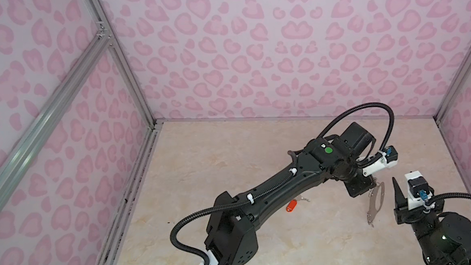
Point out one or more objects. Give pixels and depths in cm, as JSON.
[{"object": "diagonal aluminium frame bar", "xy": [91, 54], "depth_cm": 85.5}]
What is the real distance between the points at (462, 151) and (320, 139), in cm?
78.5
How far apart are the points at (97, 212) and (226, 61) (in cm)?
64.0
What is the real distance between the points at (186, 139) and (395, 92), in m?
0.832
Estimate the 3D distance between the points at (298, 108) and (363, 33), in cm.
37.5
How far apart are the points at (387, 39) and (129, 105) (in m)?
0.947
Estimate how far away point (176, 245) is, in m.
0.501
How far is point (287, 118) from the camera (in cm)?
123.4
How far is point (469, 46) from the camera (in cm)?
101.3
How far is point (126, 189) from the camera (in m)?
1.084
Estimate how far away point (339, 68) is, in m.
1.084
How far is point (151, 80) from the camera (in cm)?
111.4
